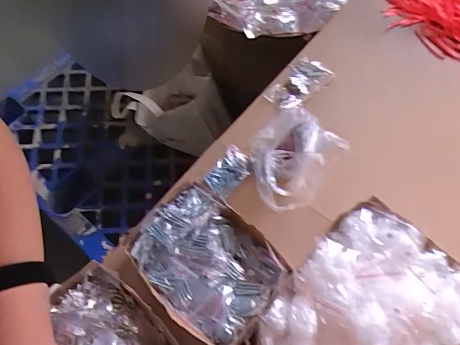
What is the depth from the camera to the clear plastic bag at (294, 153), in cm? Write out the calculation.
Edge pixels: (319, 122), (260, 197)
Real span across the view ≈ 16.0 cm
Span in pixels = √((319 - 260)² + (197 - 122)²) = 95 px
Focal length ≈ 370 px
Distance from the camera = focal length · real span / span in pixels = 370 · 16.0 / 95 = 62.3 cm
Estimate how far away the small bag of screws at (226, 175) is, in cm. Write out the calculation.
Edge pixels: (244, 153), (212, 191)
Real span across the view ≈ 9.0 cm
Span in pixels = √((244 - 212)² + (191 - 153)²) = 50 px
Distance from the camera = focal length · real span / span in pixels = 370 · 9.0 / 50 = 66.6 cm
